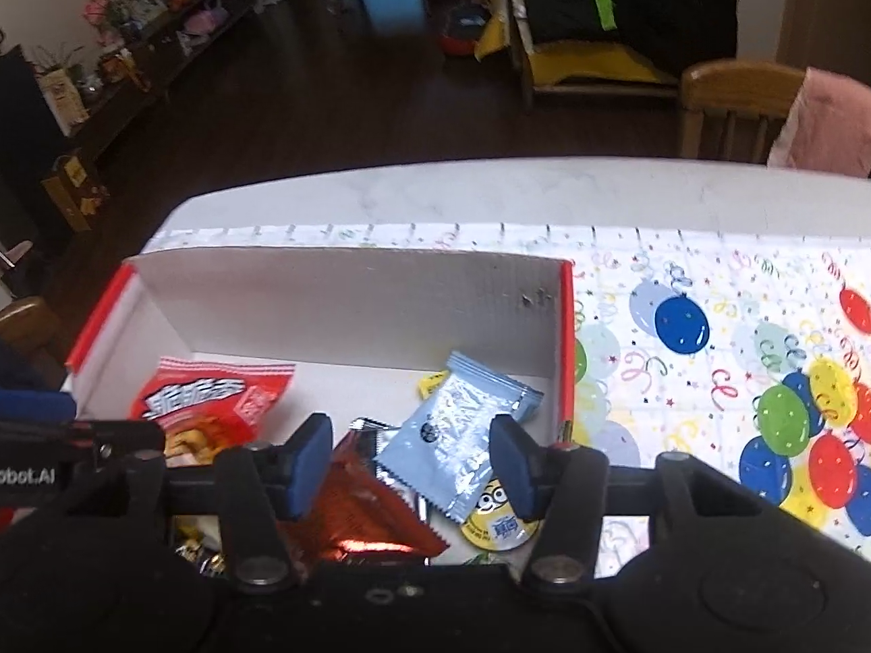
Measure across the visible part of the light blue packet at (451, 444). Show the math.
Physical span ≈ 8.4 cm
Endpoints: (416, 493), (504, 374)
Span in the image = sqrt((504 - 416)^2 + (493 - 374)^2) = 148 px
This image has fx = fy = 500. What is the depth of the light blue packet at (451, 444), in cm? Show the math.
Depth = focal length * physical span / span in the image = 500 * 8.4 / 148 = 28.4 cm
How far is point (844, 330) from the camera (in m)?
0.29
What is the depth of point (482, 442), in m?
0.27
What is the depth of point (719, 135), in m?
0.62
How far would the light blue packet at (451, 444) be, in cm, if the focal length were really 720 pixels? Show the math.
Depth = focal length * physical span / span in the image = 720 * 8.4 / 148 = 40.9 cm
